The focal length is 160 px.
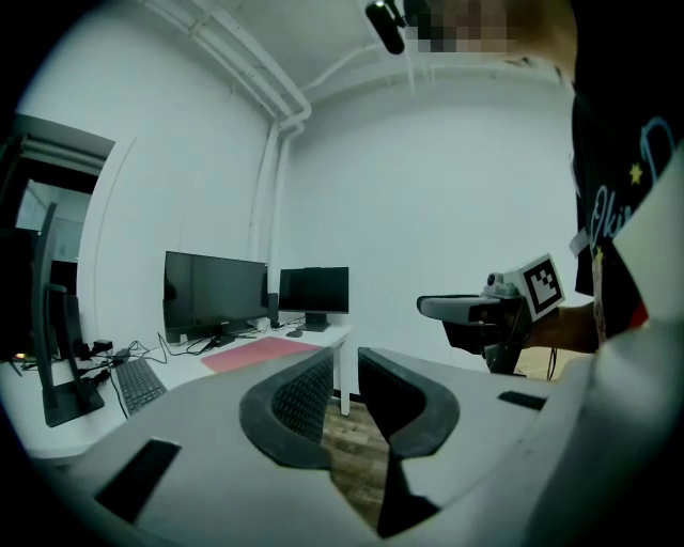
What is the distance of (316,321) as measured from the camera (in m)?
1.169

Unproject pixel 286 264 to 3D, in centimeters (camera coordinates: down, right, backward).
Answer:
(-8.2, -55.2, -147.0)

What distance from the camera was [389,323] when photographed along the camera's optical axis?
1.156m

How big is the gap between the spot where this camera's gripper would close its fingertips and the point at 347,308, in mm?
967

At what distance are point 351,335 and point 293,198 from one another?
1.443m

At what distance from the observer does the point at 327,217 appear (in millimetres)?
1398

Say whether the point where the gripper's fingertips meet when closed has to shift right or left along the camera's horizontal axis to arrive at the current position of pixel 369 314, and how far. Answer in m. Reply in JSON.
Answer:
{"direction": "right", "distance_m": 0.173}

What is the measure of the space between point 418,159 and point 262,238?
1472mm

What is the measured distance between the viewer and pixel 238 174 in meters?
1.046

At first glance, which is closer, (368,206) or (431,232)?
(431,232)

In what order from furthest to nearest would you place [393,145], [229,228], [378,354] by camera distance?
[393,145] > [229,228] > [378,354]

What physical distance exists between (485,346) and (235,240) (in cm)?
138.0

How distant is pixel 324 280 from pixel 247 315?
0.551 meters

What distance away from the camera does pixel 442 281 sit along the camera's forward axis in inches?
40.98

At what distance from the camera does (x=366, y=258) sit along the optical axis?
1255mm

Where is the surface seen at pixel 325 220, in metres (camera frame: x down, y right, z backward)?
(-0.471, -0.180, -1.403)

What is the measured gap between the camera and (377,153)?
1.257 metres

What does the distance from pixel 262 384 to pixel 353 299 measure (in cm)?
121.6

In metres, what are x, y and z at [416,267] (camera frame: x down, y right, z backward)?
(-0.039, 0.511, -1.116)

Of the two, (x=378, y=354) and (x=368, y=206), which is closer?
(x=378, y=354)

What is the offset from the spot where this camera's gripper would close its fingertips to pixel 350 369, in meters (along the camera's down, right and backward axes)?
(0.745, 0.028, -1.117)

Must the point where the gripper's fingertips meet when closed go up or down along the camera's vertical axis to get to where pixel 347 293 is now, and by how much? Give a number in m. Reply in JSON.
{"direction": "down", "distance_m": 0.082}

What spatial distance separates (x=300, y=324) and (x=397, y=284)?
80.0 cm

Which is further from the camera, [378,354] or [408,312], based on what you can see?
[408,312]

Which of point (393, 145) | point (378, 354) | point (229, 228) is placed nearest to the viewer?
point (378, 354)

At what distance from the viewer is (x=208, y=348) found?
607mm

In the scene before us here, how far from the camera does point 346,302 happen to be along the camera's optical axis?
3.498 feet
